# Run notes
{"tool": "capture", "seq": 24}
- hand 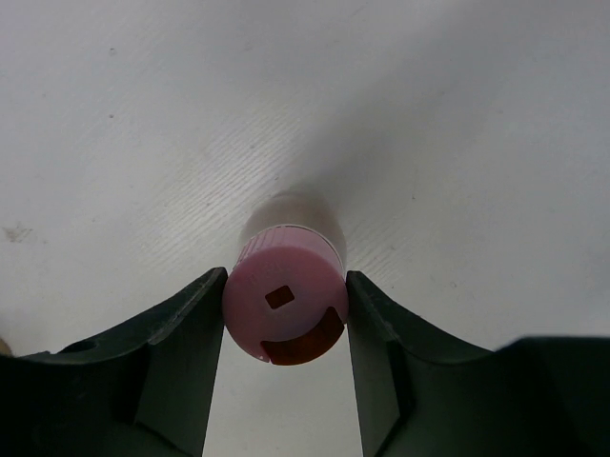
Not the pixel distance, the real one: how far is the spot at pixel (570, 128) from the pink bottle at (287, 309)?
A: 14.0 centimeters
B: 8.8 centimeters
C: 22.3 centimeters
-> C: 22.3 centimeters
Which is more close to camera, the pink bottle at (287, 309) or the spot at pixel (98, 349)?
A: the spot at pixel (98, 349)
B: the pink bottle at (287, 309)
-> A: the spot at pixel (98, 349)
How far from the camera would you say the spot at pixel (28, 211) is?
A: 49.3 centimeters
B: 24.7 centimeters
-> B: 24.7 centimeters
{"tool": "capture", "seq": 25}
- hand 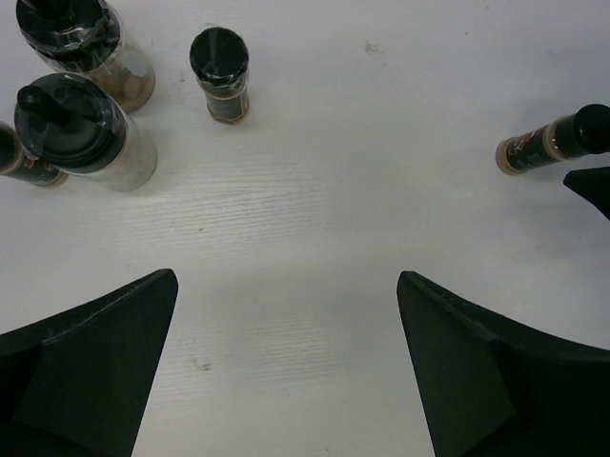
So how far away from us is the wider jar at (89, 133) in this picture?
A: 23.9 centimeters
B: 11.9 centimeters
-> A: 23.9 centimeters
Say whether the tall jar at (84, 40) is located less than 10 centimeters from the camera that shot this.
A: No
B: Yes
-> A: No
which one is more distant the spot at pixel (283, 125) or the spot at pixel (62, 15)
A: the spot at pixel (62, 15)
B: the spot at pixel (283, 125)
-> B: the spot at pixel (283, 125)
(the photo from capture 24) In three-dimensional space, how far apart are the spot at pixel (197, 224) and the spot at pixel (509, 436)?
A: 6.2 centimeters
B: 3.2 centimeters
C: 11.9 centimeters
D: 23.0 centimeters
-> D: 23.0 centimeters
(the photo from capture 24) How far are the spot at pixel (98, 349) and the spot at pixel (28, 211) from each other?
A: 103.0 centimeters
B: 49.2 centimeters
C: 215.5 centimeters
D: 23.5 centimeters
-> D: 23.5 centimeters
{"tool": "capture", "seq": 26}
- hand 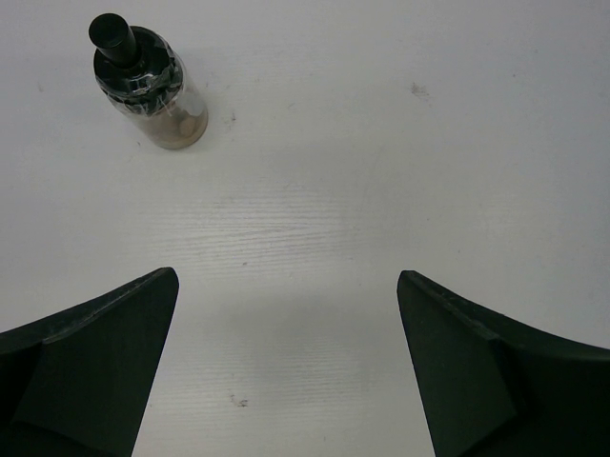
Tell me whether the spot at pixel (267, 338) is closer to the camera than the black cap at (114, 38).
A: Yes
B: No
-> B: No
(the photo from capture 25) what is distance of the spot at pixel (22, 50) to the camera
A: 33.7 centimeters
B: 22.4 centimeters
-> A: 33.7 centimeters
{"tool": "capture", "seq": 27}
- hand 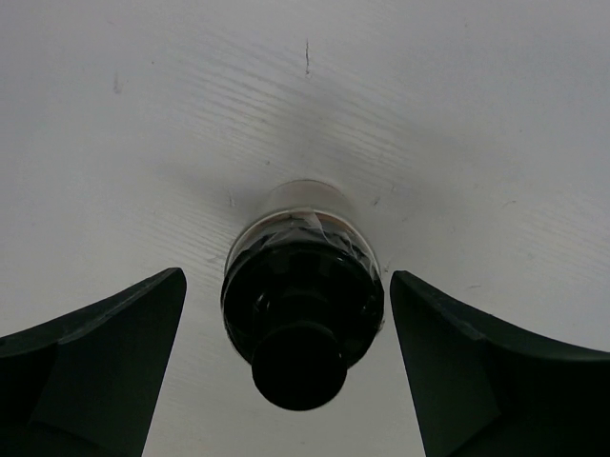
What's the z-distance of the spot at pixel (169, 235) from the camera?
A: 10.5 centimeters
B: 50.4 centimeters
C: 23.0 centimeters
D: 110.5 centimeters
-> C: 23.0 centimeters
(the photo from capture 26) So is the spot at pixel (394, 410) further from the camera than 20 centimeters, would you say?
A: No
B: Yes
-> B: Yes
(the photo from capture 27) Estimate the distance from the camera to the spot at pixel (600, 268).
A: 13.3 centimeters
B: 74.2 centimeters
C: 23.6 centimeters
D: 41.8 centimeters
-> C: 23.6 centimeters
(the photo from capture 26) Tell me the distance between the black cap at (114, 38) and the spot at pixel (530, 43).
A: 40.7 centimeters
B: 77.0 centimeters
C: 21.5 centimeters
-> A: 40.7 centimeters
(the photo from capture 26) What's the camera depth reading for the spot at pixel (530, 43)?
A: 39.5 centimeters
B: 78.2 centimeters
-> A: 39.5 centimeters
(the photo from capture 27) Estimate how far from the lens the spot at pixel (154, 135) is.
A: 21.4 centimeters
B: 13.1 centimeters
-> A: 21.4 centimeters
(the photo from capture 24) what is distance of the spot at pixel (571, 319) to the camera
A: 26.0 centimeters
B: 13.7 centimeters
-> A: 26.0 centimeters
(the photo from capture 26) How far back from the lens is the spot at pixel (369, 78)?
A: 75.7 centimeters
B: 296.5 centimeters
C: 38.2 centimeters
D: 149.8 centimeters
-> C: 38.2 centimeters
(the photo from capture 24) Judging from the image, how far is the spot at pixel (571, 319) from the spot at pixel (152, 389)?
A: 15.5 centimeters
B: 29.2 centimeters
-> B: 29.2 centimeters
